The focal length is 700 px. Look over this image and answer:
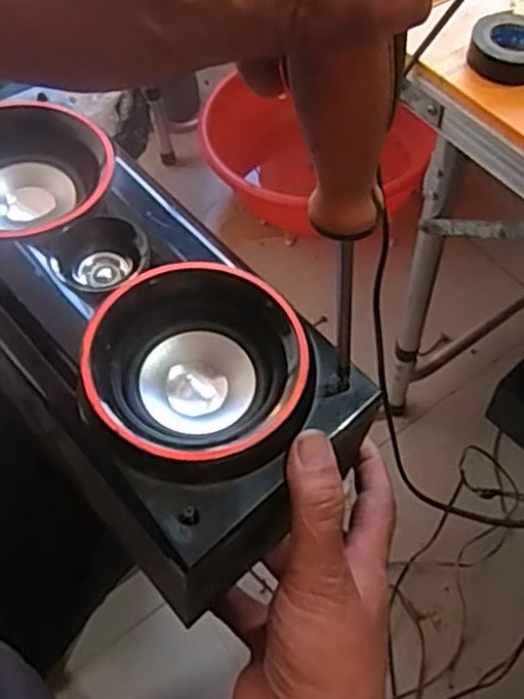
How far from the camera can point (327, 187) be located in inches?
8.62

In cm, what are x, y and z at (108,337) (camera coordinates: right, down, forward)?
(-7.0, -0.6, 32.2)

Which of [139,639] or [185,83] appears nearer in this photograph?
[139,639]

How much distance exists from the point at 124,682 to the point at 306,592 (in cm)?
55.3

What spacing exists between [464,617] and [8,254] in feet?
2.12

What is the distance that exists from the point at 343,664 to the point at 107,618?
58.8 centimetres

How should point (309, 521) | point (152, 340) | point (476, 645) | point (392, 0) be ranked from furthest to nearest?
point (476, 645), point (152, 340), point (309, 521), point (392, 0)

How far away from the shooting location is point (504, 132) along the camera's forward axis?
409 mm

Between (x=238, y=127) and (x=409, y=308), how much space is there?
1.851ft

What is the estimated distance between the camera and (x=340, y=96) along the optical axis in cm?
18.6

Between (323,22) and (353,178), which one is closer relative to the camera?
(323,22)

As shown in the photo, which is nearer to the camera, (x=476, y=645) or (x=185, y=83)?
(x=476, y=645)

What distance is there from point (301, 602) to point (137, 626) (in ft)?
1.85

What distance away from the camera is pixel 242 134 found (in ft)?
3.79

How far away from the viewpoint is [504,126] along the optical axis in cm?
40.5

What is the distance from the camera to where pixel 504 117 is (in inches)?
16.06

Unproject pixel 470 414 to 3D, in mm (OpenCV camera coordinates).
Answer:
(266, 81, 892)

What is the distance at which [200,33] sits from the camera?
15.7cm

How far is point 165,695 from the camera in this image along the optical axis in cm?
74.5

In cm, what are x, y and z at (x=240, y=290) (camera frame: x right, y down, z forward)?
(-1.0, -2.9, 34.4)

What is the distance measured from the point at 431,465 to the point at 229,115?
644mm

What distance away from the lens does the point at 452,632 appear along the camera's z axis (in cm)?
76.8

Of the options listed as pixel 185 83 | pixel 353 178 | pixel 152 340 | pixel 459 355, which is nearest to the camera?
pixel 353 178
